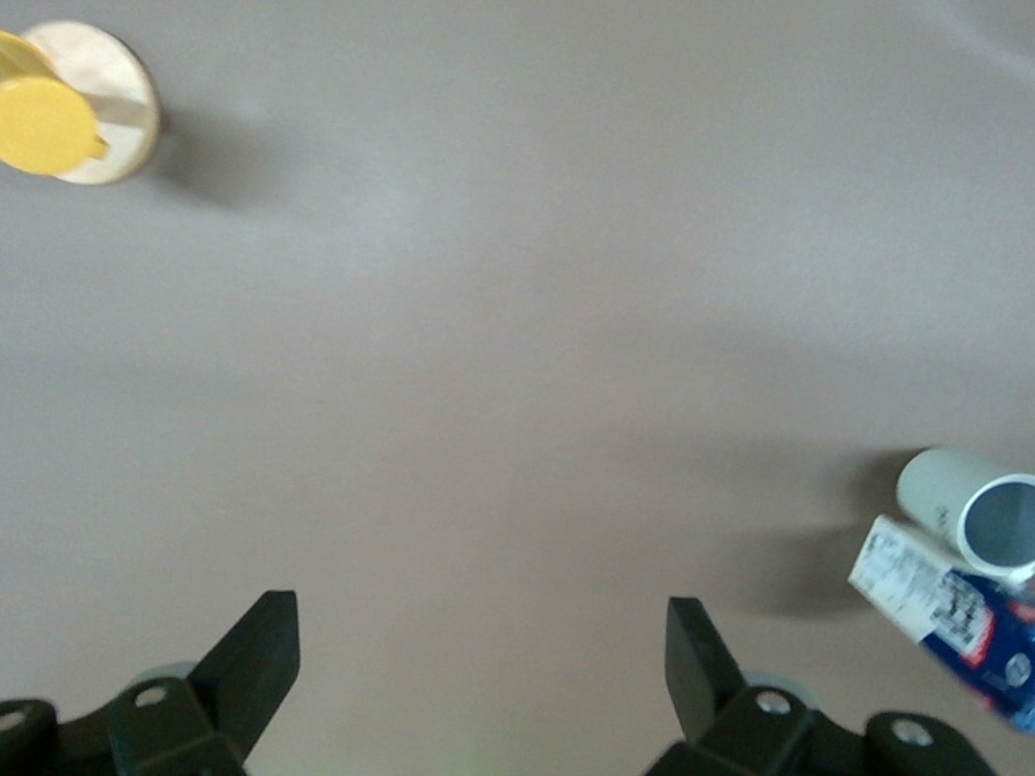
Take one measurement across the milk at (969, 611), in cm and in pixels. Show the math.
Real span ≈ 7.3 cm
Endpoints: (932, 653), (994, 583)
Apparent span = √((994 − 932)² + (653 − 583)²) = 94 px
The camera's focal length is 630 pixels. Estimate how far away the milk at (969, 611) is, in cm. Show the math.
Distance = focal length × real span / apparent span = 630 × 7.3 / 94 = 48.9 cm
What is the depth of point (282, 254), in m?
0.565
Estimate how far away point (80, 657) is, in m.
0.654
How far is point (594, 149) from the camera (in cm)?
54.0
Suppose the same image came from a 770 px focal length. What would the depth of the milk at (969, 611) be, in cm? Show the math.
Distance = focal length × real span / apparent span = 770 × 7.3 / 94 = 59.8 cm
